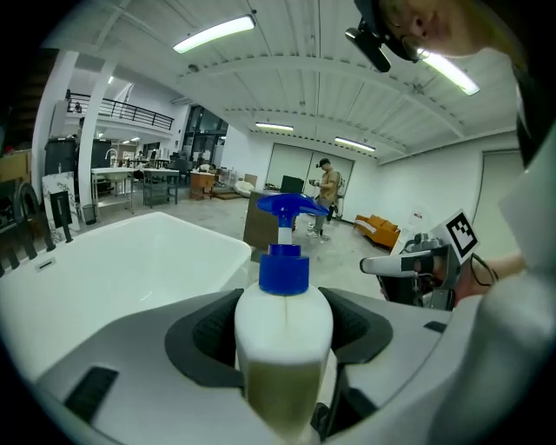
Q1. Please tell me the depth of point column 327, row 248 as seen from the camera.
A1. 234.4 centimetres, roughly.

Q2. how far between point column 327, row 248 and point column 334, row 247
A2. About 21.0 centimetres, straight-line.

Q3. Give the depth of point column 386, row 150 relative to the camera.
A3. Close to 332.3 centimetres.

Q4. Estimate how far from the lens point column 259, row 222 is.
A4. Maybe 128.0 centimetres.

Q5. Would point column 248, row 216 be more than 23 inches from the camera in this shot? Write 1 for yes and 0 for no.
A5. 1

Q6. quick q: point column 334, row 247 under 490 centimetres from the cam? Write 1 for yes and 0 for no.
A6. 1

